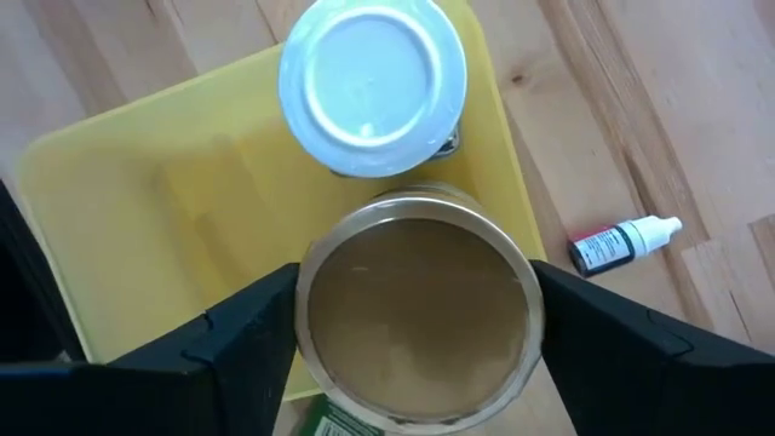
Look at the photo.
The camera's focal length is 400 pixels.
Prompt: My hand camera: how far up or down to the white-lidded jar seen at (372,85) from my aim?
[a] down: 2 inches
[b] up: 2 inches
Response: b

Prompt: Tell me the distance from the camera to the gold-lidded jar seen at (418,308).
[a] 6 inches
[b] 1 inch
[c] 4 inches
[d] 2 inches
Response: c

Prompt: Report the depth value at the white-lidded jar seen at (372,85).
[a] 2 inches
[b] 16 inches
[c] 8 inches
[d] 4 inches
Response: d

